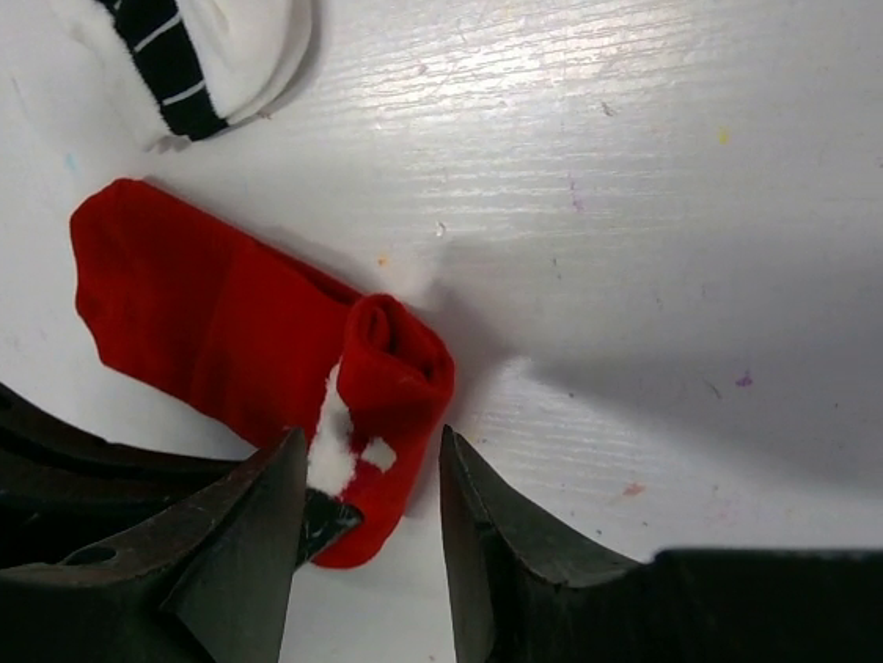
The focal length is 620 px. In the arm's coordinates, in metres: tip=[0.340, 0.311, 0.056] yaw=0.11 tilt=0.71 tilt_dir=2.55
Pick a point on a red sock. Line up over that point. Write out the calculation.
Red sock: pixel (197, 310)
Spot straight below the gripper: (410, 417)
Offset right in the image ≈ -0.098 m
Offset up in the image ≈ 0.006 m
Image right, in the arm's axes = (cos(yaw), sin(yaw)) = (cos(0.11), sin(0.11)) = (0.994, 0.110)
Image up, in the arm's axes = (-sin(yaw), cos(yaw)) = (-0.110, 0.994)
Move = offset right * image right + offset up * image up = -0.098 * (0.994, 0.110) + 0.006 * (-0.110, 0.994) = (-0.098, -0.005) m
Goal = tip + move = (0.340, 0.311) + (-0.098, -0.005) = (0.242, 0.306) m
Length of the move = sqrt((-0.098)^2 + (-0.005)^2) = 0.098 m
Lined up to begin with (within 0.02 m)? 0.098 >= 0.02, so no
